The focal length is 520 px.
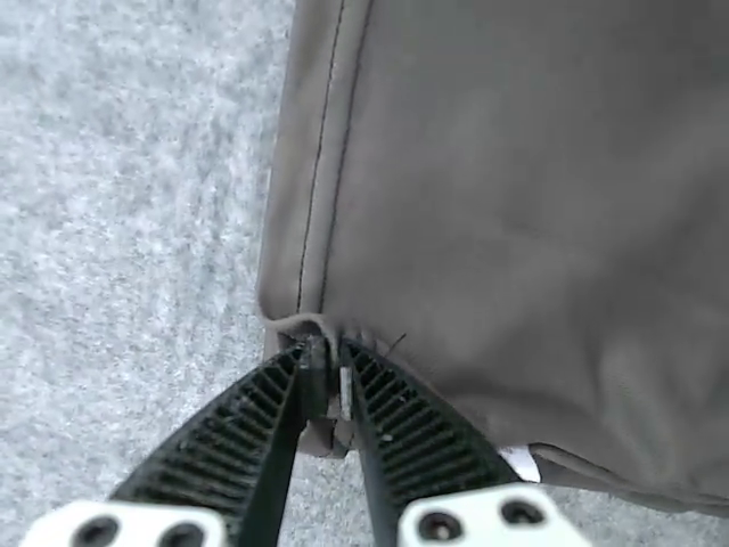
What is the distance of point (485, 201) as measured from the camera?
0.465ft

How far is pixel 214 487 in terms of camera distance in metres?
0.083

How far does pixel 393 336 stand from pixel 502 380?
0.035 meters

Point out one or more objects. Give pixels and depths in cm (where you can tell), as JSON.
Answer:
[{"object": "shirt", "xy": [513, 205], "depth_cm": 14.2}, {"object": "small white tag", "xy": [523, 462]}]

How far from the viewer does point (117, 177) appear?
14.4 centimetres

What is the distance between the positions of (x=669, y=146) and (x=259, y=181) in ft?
0.359

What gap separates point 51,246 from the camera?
150mm

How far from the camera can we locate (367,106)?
0.134 metres

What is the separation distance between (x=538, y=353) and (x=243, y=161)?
0.328 ft

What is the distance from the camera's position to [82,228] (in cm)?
14.8

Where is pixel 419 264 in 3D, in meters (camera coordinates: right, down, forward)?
(0.020, -0.001, 0.146)

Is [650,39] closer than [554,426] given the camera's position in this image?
Yes

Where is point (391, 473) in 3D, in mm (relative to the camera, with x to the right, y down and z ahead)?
(7, 34, 86)

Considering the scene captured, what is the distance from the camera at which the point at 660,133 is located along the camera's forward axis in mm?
136

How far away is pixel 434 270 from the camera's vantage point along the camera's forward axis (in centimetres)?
14.7

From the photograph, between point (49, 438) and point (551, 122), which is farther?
point (49, 438)

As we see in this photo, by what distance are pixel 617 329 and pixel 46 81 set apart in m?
0.171

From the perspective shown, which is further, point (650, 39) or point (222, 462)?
point (650, 39)
